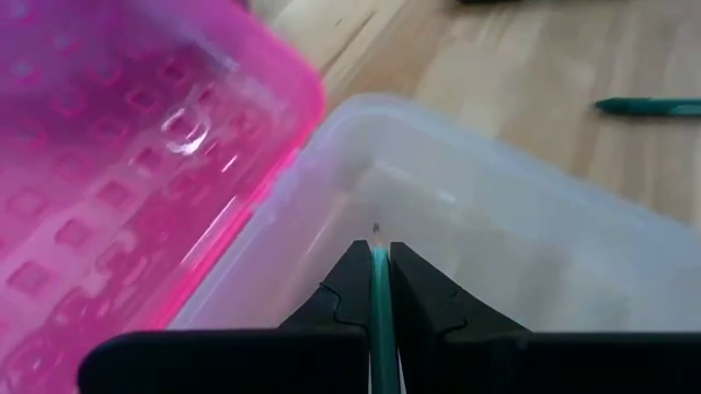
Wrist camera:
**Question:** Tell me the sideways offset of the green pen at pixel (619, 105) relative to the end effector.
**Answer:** 4.9 in to the right

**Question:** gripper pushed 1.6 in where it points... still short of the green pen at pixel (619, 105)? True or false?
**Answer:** true

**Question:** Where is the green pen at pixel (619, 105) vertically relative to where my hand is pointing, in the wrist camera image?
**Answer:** 1.6 in up

